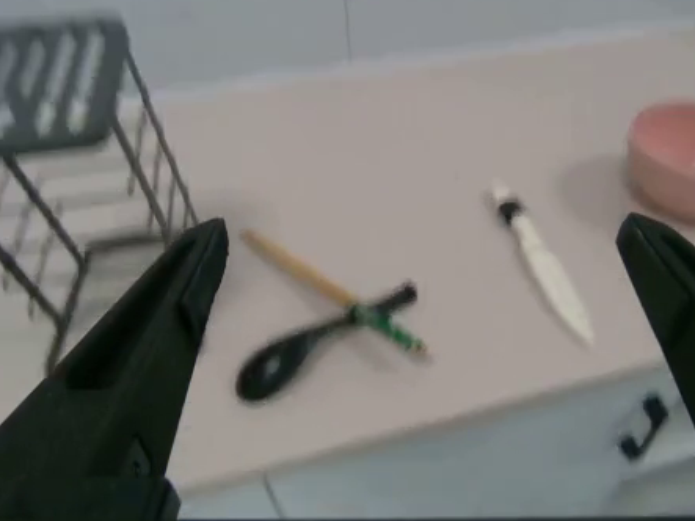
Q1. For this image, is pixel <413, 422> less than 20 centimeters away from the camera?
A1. Nope.

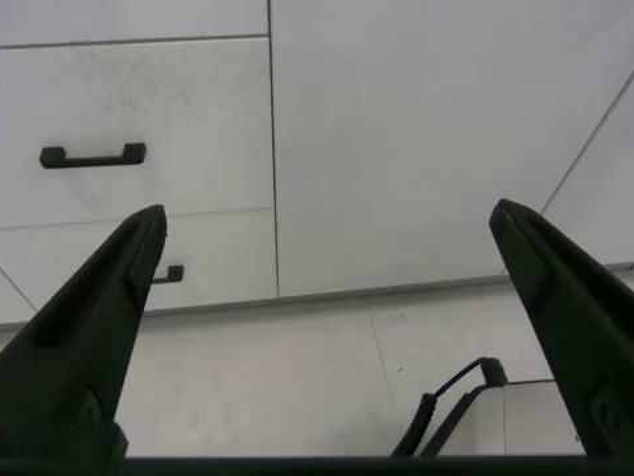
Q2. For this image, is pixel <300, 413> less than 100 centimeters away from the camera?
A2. Yep.

